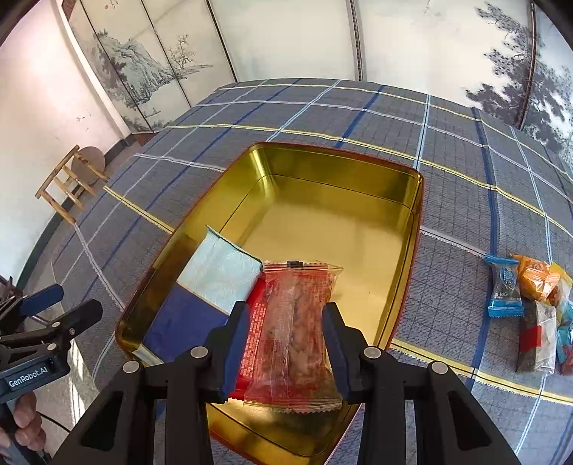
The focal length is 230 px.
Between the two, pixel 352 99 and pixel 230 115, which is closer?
pixel 352 99

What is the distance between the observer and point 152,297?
167 millimetres

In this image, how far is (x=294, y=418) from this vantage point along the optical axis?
0.123m

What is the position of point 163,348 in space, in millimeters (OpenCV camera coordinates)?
(-91, 84, 138)

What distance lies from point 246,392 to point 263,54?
897 mm

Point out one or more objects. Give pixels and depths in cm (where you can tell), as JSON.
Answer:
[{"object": "checked cloth", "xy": [472, 226], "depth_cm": 18.2}, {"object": "flat red packet", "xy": [253, 332]}, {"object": "see-through red snack pack", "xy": [296, 332]}, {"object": "gold tin", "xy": [359, 173], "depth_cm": 21.0}, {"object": "blue candy", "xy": [504, 289]}, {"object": "orange pack", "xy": [537, 281]}]

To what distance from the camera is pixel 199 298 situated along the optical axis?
15.8cm

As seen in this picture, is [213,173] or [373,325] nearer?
[373,325]

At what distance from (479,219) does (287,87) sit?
0.483 m

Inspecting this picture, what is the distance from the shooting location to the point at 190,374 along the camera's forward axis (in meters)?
0.060

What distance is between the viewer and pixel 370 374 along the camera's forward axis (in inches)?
2.50

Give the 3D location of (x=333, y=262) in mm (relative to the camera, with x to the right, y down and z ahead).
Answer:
(40, 25, 192)

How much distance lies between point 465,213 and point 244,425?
11.09 inches

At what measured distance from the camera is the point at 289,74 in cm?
67.1

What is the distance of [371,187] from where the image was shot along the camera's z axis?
216mm

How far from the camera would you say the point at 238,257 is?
17.3cm

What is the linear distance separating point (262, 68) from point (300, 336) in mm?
876

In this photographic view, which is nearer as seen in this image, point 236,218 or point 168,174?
point 236,218
